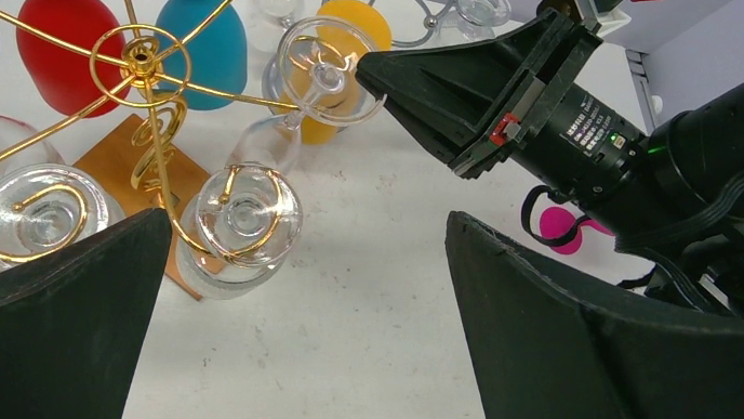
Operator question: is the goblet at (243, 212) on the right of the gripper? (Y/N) N
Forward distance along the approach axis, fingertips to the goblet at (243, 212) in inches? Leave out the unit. 2
